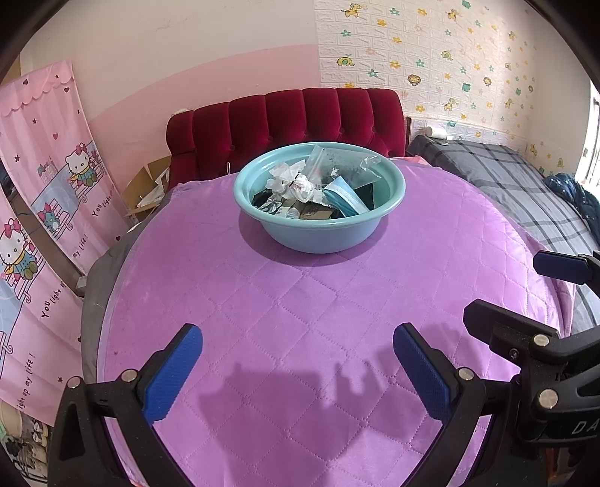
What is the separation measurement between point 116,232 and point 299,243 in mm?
1391

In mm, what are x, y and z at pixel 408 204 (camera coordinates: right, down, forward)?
(225, -110, 412)

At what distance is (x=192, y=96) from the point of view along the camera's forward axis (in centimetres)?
90.8

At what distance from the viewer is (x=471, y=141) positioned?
1123mm

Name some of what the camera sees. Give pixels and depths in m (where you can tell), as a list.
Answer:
- light blue basin [319,232]
- red tufted sofa [285,124]: 0.965 m
- blue face mask [343,200]: 0.327 m
- purple quilted cover [300,318]: 0.287 m

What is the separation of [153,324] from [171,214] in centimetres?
26.6

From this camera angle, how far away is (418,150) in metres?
1.135

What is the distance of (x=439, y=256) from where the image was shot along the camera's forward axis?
31.9cm

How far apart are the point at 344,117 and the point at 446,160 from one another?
583mm

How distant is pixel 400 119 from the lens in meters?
0.962

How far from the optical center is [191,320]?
0.292 meters

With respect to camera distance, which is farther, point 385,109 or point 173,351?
point 385,109

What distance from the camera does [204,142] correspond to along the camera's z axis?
0.962 metres

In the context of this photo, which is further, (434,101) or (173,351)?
(434,101)

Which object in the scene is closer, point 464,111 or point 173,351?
point 173,351

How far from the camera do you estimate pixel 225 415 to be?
209 millimetres

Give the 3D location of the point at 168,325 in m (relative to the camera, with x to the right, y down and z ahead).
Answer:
(-0.184, 0.096, 0.286)

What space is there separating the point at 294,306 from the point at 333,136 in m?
0.993
